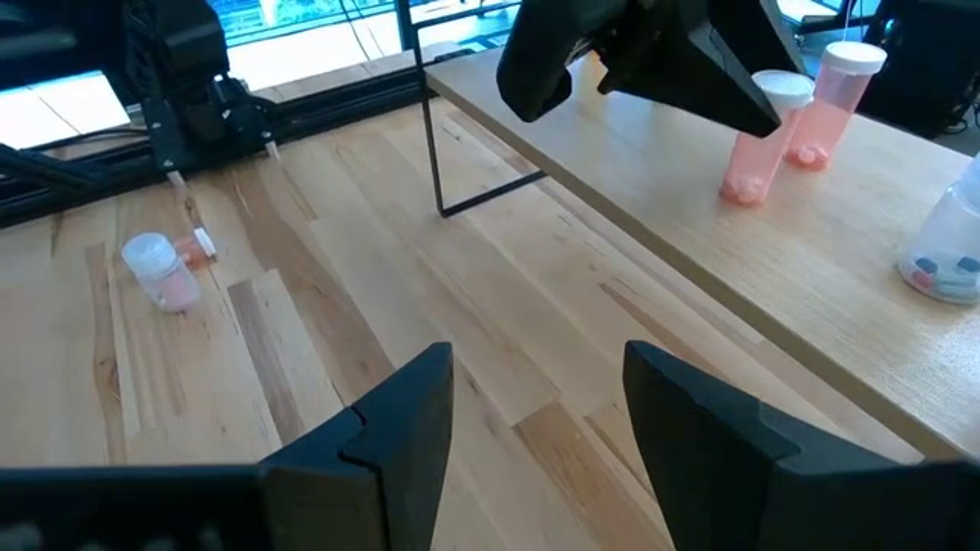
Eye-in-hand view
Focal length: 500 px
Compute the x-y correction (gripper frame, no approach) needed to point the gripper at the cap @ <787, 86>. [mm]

right: 119, up: 58

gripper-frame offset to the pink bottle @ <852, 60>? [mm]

right: 158, up: 70, forward: 162

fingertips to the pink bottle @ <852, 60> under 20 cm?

No.

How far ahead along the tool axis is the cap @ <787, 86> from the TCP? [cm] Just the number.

14.4

